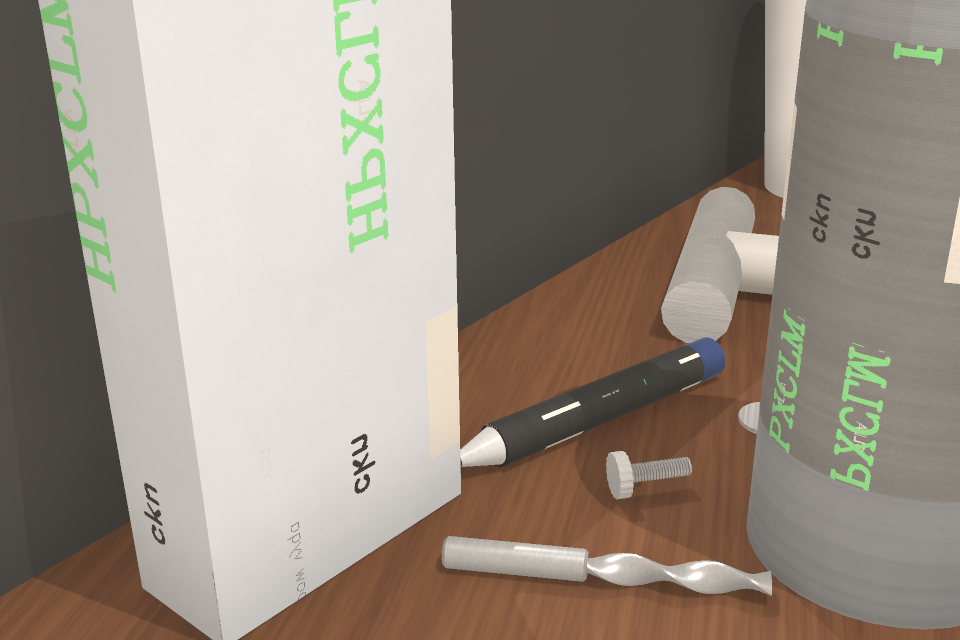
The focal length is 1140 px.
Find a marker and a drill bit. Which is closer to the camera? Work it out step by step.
Marker: pixel (593, 404), depth ≈ 37.8 cm
Drill bit: pixel (599, 567), depth ≈ 31.1 cm
Compare the depths: 31.1 < 37.8
Closer: drill bit
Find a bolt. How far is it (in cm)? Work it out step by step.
Pixel: (641, 472)
Edges: (607, 475), (690, 475)
Size in pixels = 690 - 607 = 83 px
Actual size ≈ 2.6 cm
Depth = focal length * actual size / size in pixels = 1140 * 2.6 / 83 = 35.7 cm
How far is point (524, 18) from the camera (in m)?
0.43
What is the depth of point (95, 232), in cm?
26.2
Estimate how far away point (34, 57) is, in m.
0.28
